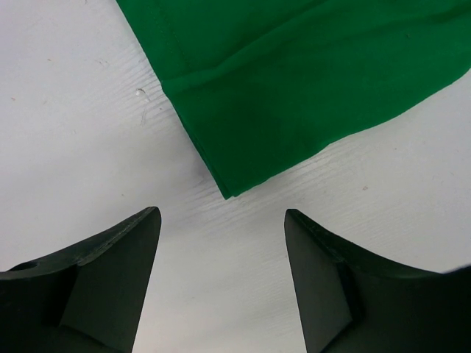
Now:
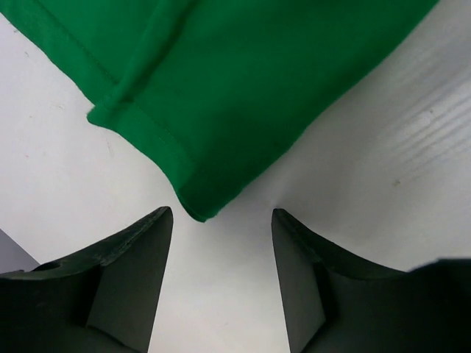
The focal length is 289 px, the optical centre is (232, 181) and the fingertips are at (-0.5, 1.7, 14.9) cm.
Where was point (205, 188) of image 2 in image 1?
[237, 172]
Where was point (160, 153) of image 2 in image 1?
[207, 134]
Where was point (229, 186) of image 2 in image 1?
[259, 173]
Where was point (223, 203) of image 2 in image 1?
[248, 186]
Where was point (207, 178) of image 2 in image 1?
[242, 164]
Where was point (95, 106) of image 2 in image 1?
[163, 81]
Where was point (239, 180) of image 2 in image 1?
[269, 169]
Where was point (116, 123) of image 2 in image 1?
[180, 99]
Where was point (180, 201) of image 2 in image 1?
[213, 176]
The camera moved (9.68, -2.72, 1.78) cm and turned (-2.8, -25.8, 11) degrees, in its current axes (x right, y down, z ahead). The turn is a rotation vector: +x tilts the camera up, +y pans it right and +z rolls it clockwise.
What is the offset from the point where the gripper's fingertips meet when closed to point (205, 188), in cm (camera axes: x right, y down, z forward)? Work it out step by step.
Match in image 1: (237, 172)
Lens distortion: small
With the camera's turn undone = (237, 172) rotated by (2.8, 25.8, -11) degrees = (374, 141)
Parallax in x = 374 - 205 = 169 px
Pixels from centre = 374 - 232 = 142 px
Depth = (focal length * move right - pixels from centre * move ahead) / parallax = (289 * 9.68 - 142 * 1.78) / 169 = (2797.52 - 252.76) / 169 = 2544.76 / 169 = 15.1 cm
Right of the camera = (x - centre x) * depth / focal length = (205 - 232) * 15.1 / 289 = -1.4 cm
Down from the camera = (y - centre y) * depth / focal length = (188 - 181) * 15.1 / 289 = 0.4 cm
From the fingertips = (right, down, depth) - fingertips = (-1.4, 0.4, 15.1) - (-0.5, 1.7, 14.9) = (-0.9, -1.3, 0.2) cm
Would the fingertips close on that exact spot? maybe
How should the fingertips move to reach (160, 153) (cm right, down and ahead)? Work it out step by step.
Match in image 1: (207, 134)
Lens distortion: small
With the camera's turn undone = (207, 134) rotated by (2.8, 25.8, -11) degrees = (331, 109)
Parallax in x = 331 - 160 = 171 px
Pixels from centre = 331 - 232 = 99 px
Depth = (focal length * move right - pixels from centre * move ahead) / parallax = (289 * 9.68 - 99 * 1.78) / 171 = (2797.52 - 176.22) / 171 = 2621.3 / 171 = 15.3 cm
Right of the camera = (x - centre x) * depth / focal length = (160 - 232) * 15.3 / 289 = -3.8 cm
Down from the camera = (y - centre y) * depth / focal length = (153 - 181) * 15.3 / 289 = -1.5 cm
From the fingertips = (right, down, depth) - fingertips = (-3.8, -1.5, 15.3) - (-0.5, 1.7, 14.9) = (-3.3, -3.2, 0.4) cm
Would the fingertips close on that exact spot? no
